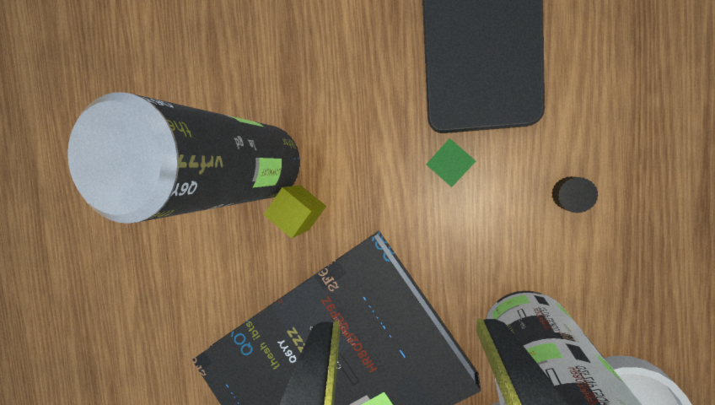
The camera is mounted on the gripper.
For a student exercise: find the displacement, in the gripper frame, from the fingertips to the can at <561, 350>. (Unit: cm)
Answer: Right: 7.5cm, then down: 5.3cm, then forward: 4.8cm
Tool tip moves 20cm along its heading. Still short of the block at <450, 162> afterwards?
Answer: No
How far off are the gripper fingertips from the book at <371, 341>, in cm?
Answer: 16.2cm
